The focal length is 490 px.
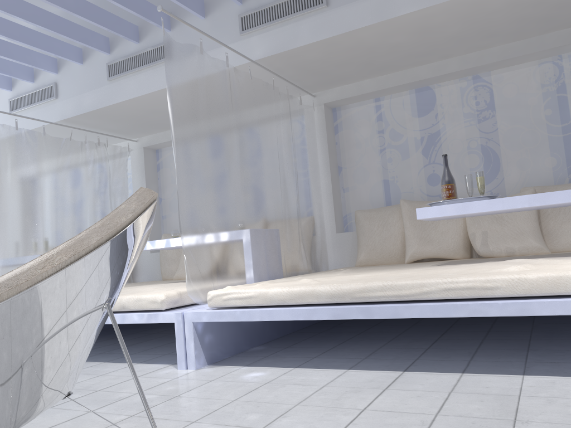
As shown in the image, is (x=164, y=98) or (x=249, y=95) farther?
(x=164, y=98)

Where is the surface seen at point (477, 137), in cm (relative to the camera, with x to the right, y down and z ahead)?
(157, -63, 404)

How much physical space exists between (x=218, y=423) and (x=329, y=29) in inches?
105

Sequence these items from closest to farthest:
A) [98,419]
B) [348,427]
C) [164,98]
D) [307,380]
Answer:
[348,427] → [98,419] → [307,380] → [164,98]

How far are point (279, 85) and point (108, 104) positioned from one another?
1.52 metres

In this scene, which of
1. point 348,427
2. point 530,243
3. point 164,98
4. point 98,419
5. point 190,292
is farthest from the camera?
point 164,98

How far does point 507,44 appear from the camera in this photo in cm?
377

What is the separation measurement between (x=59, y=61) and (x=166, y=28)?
1.37 m

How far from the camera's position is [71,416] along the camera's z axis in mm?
1928

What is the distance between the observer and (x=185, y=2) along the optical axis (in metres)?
3.68

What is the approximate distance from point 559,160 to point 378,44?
163 cm

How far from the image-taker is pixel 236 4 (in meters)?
3.75

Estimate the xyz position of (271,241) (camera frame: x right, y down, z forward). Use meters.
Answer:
(-0.10, 0.20, 3.52)

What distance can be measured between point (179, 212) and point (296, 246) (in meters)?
1.36

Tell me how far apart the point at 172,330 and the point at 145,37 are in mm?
2496

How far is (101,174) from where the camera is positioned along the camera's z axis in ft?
16.5

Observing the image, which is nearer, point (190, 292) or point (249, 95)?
point (190, 292)

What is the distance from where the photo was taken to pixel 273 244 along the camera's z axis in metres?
3.53

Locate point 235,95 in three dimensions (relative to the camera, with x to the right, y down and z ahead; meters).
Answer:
(-0.34, -0.79, 3.31)

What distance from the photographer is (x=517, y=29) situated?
3.53 meters

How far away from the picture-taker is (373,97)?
14.5ft

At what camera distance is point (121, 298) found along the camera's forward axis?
2830 mm

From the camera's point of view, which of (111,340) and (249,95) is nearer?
(249,95)
